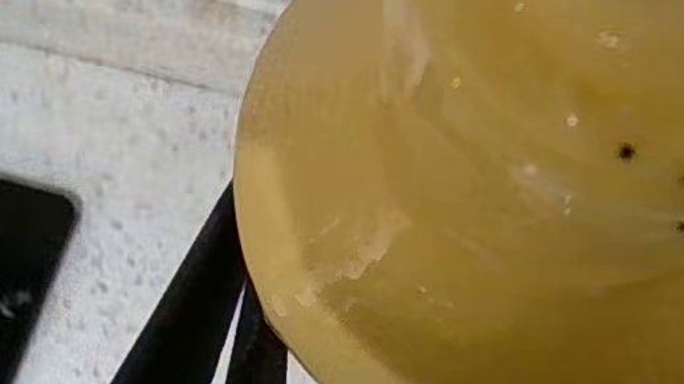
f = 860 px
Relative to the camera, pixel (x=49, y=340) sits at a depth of 279 mm.
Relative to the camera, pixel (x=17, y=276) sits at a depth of 286 mm.
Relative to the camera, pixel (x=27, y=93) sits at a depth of 306 mm.
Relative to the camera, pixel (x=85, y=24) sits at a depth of 295 mm.
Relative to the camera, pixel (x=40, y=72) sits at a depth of 309 mm.
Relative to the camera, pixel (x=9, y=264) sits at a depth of 288 mm.
